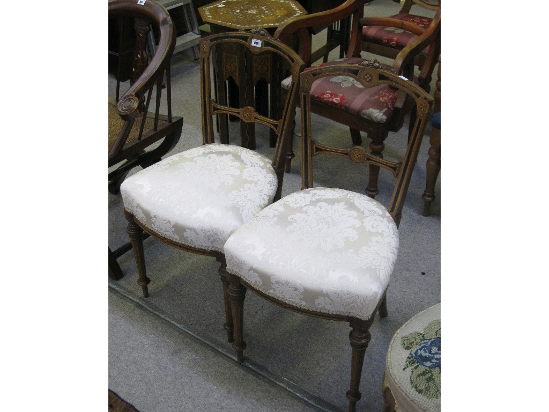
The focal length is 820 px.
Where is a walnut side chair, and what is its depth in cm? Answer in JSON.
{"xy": [213, 168], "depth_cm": 239.3}
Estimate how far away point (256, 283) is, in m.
2.157
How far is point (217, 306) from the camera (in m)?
2.593
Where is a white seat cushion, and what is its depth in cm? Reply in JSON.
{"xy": [318, 252], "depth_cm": 210.2}
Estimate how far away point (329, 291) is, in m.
2.055
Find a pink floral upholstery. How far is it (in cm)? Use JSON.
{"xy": [353, 92], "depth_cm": 278.8}
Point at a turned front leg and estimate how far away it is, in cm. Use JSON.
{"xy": [138, 252], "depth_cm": 250.6}
